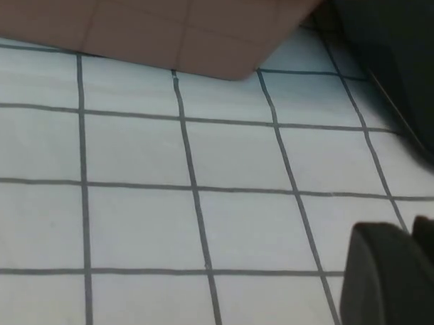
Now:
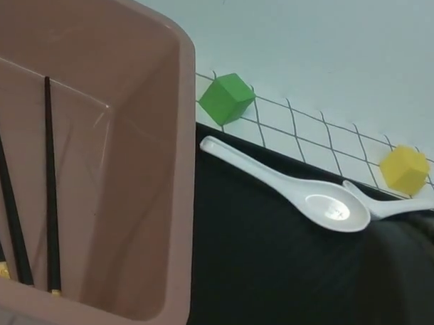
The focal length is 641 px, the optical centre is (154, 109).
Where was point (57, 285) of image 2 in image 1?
hidden
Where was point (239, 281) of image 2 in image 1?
[419, 2]
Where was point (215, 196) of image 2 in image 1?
out of view
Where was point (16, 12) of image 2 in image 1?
out of view
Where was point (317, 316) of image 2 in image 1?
out of view
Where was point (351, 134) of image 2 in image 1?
out of view
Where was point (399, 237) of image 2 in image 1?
on the gripper
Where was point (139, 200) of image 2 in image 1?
out of view
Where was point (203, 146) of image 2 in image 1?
out of view
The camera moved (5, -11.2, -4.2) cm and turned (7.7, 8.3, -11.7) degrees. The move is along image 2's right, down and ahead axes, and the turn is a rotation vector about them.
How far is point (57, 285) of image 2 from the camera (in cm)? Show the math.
In image 1: hidden, so can't triangulate
Depth by eye ≈ 40.5 cm
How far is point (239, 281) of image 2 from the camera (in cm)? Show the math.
In image 1: (419, 2)
Lens distortion: small
With the camera's turn undone = (419, 2) rotated by (-7.7, -8.3, 11.7) degrees = (321, 135)
Parallax in y = 135 - 281 = -146 px
Pixels from centre = 135 - 109 = 26 px
Depth = (focal length × move down - pixels from centre × move ahead) / parallax = (641 × (-11.2) - 26 × (-4.2)) / (-146) = (-7179.2 - (-109.2)) / (-146) = -7070 / (-146) = 48.4 cm
